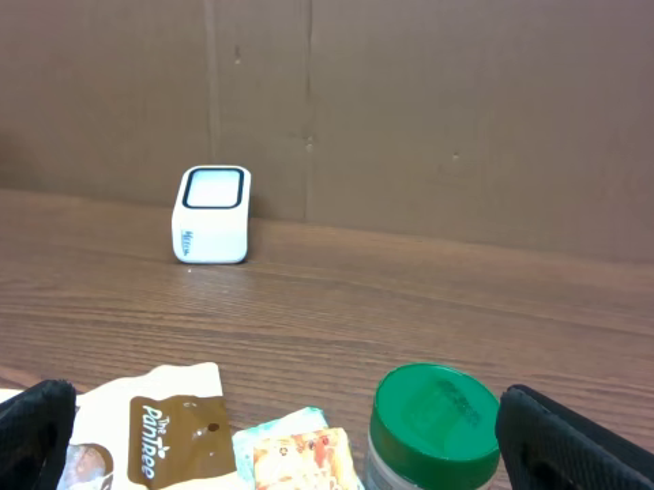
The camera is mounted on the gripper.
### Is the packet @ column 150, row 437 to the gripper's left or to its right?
left

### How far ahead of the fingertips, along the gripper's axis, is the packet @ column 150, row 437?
12.9 centimeters

